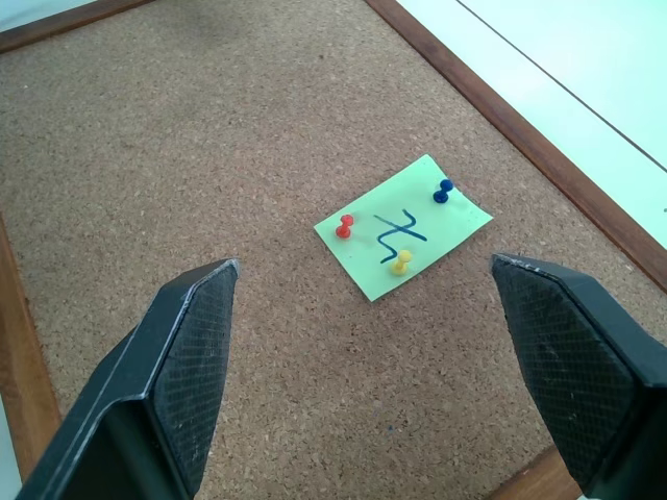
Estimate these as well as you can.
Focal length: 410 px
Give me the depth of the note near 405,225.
20.9 centimetres.
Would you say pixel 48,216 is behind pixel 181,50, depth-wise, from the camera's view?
No.
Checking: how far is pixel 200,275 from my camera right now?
8.6 centimetres.
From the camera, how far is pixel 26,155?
23.2 centimetres.
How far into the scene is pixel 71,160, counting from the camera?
23.0 centimetres.
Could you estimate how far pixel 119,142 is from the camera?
23.6 centimetres.
